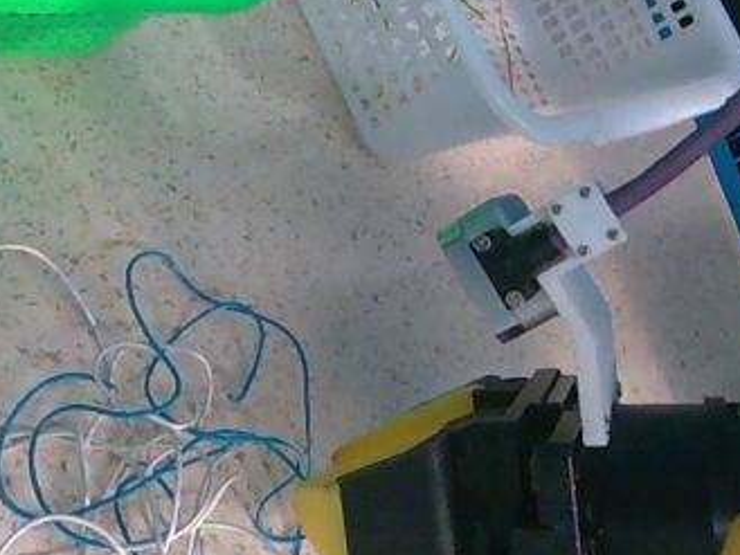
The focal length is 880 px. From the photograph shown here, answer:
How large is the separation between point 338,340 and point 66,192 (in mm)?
135

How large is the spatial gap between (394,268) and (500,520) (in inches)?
7.44

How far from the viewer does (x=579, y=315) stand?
0.253 meters

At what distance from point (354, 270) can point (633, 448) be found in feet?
0.604

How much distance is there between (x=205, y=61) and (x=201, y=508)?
0.658 ft

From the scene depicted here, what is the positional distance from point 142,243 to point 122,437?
78 millimetres

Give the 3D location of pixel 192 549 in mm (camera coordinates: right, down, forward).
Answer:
(-64, 97, 311)

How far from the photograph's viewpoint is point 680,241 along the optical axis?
2.047 feet

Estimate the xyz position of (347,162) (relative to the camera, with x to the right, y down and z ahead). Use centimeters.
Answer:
(-1.2, -5.7, 43.4)

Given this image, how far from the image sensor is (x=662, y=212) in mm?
622

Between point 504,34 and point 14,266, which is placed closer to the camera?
point 14,266

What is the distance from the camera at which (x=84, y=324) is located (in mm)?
312

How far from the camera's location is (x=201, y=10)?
276mm

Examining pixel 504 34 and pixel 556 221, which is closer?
pixel 556 221

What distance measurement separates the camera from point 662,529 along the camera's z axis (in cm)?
24.7

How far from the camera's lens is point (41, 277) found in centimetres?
30.7

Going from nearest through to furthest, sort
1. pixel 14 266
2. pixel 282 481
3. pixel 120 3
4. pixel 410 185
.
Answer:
1. pixel 120 3
2. pixel 14 266
3. pixel 282 481
4. pixel 410 185

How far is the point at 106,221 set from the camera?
0.333 meters

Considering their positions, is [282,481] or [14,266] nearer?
[14,266]

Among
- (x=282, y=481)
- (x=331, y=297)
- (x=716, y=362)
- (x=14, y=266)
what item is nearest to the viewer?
(x=14, y=266)

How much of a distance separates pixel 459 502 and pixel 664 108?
0.253 meters

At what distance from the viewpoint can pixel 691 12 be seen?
1.737 ft

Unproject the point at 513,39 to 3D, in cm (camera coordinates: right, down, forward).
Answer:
(9.1, -15.3, 56.6)
